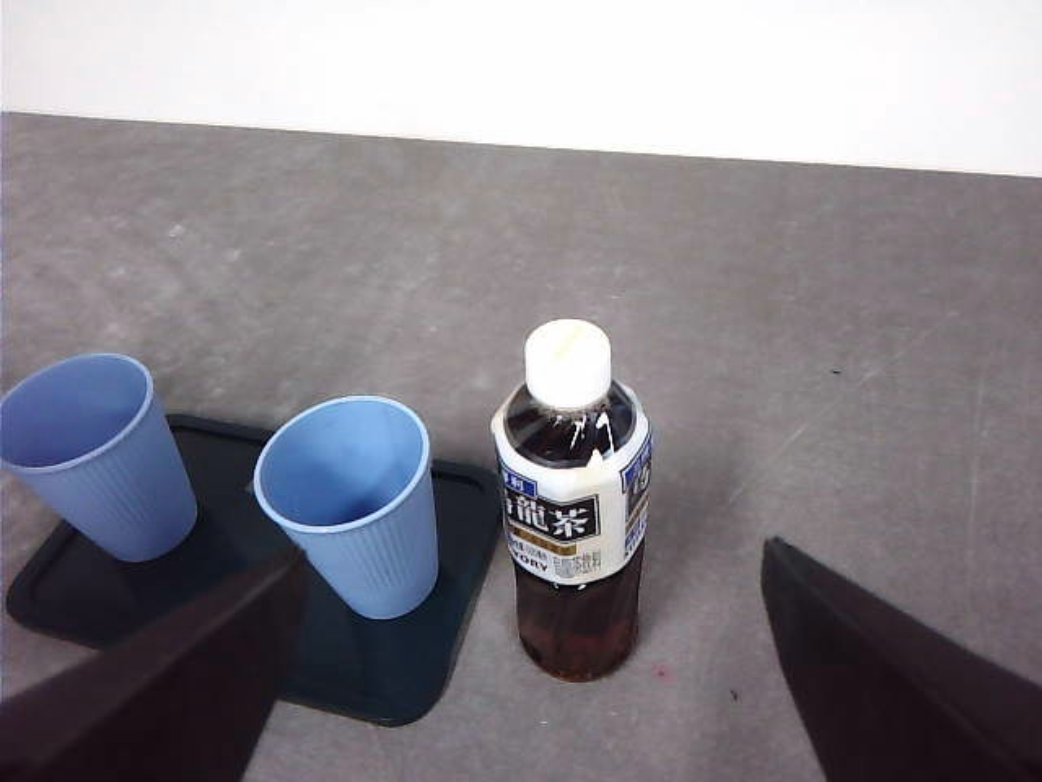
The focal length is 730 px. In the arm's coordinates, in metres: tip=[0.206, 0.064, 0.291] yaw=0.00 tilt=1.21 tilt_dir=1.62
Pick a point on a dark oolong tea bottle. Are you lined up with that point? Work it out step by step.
Dark oolong tea bottle: pixel (570, 523)
Going straight down, the gripper lands: below the image
Error right in the image ≈ -0.001 m
Error up in the image ≈ 0.101 m
Image right, in the arm's axes = (cos(yaw), sin(yaw)) = (cos(0.00), sin(0.00)) = (1.000, 0.000)
Image up, in the arm's axes = (-sin(yaw), cos(yaw)) = (0.000, 1.000)
Move = error right × image right + error up × image up = -0.001 × (1.000, 0.000) + 0.101 × (0.000, 1.000) = (-0.001, 0.101) m
Target = tip + move = (0.206, 0.064) + (-0.001, 0.101) = (0.205, 0.165) m
Length of the move = √((-0.001)² + 0.101²) = 0.101 m
Lined up (within 0.02 m)? 0.101 ≥ 0.02, so no
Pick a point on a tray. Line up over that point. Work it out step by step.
Tray: pixel (393, 667)
Going straight down, the gripper lands: below the image
Error right in the image ≈ -0.102 m
Error up in the image ≈ 0.115 m
Image right, in the arm's axes = (cos(yaw), sin(yaw)) = (cos(0.00), sin(0.00)) = (1.000, 0.000)
Image up, in the arm's axes = (-sin(yaw), cos(yaw)) = (0.000, 1.000)
Move = error right × image right + error up × image up = -0.102 × (1.000, 0.000) + 0.115 × (0.000, 1.000) = (-0.102, 0.115) m
Target = tip + move = (0.206, 0.064) + (-0.102, 0.115) = (0.104, 0.179) m
Length of the move = √((-0.102)² + 0.115²) = 0.154 m
Lined up to begin with (within 0.02 m)? 0.154 ≥ 0.02, so no
